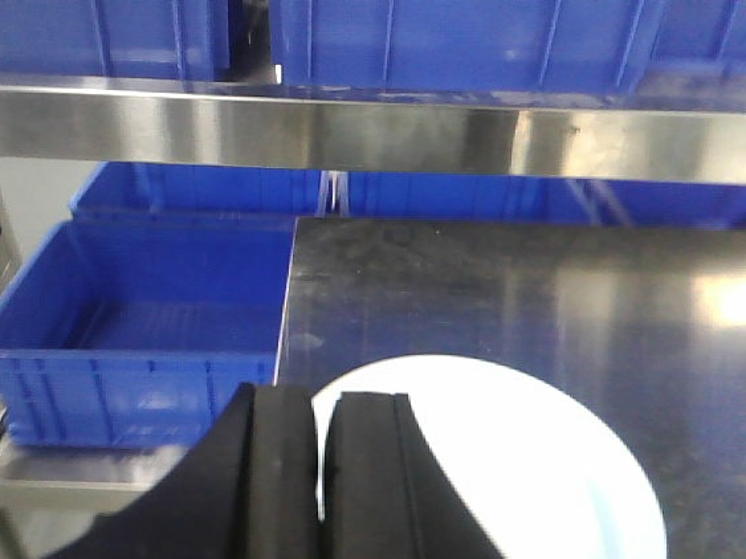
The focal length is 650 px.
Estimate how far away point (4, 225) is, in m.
1.46
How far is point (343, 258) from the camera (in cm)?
52.7
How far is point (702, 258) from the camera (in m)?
0.53
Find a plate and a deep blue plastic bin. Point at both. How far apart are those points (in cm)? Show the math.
Plate: at (558, 493), depth ≈ 34.4 cm
Deep blue plastic bin: at (423, 45), depth ≈ 53.7 cm
Offset across the image ≈ 30.7 cm
Depth offset = 53.7 − 34.4 = 19.3 cm
Straight-line distance = √(offset across the image² + depth offset²) = √(30.7² + 19.3²) = 36.3 cm
